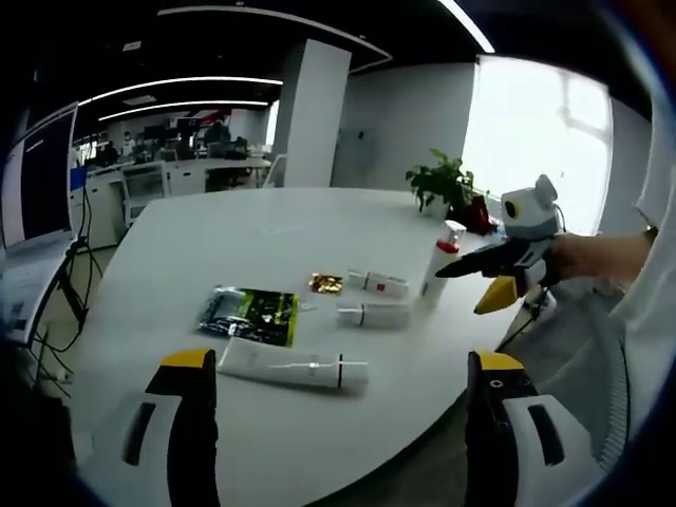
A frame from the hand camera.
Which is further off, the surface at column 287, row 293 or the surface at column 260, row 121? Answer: The surface at column 260, row 121
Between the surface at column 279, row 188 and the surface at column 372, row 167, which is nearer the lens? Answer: The surface at column 279, row 188
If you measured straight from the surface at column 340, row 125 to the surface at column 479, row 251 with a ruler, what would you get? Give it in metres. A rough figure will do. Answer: 4.1 m
